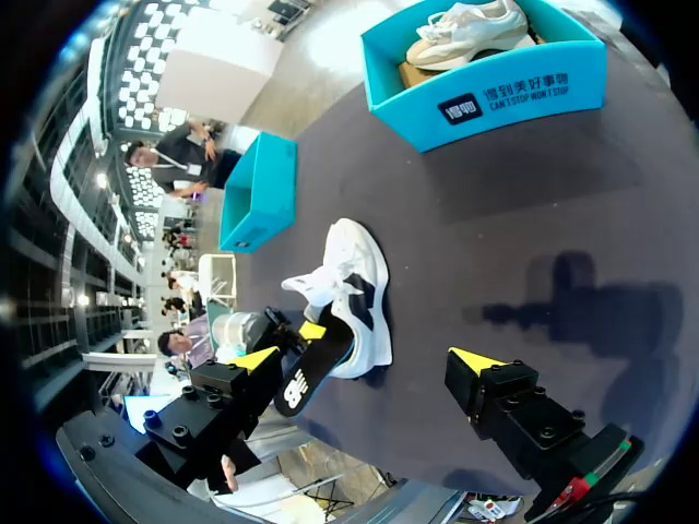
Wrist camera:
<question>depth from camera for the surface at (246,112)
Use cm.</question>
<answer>about 453.7 centimetres</answer>
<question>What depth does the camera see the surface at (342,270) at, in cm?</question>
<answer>about 37.8 centimetres</answer>
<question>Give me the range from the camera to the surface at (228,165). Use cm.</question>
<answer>about 147.4 centimetres</answer>
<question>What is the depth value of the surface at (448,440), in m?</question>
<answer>about 0.298 metres</answer>
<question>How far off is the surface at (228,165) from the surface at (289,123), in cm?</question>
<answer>about 154.4 centimetres</answer>
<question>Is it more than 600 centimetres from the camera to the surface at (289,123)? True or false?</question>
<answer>false</answer>
